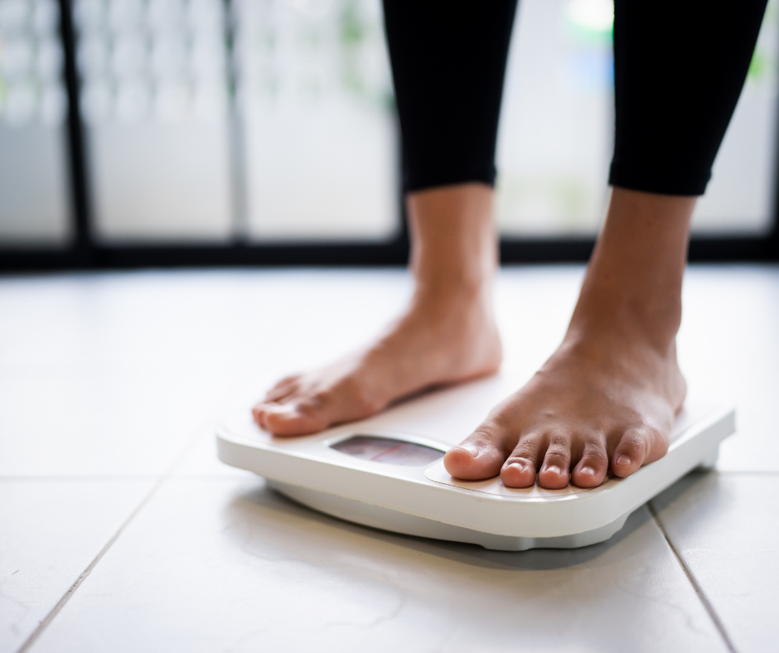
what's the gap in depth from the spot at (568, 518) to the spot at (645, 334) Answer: 140mm.
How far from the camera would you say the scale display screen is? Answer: 819mm.
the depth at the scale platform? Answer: 730mm.
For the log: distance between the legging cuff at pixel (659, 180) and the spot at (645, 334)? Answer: 122mm.
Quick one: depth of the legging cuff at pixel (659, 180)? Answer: 825mm.
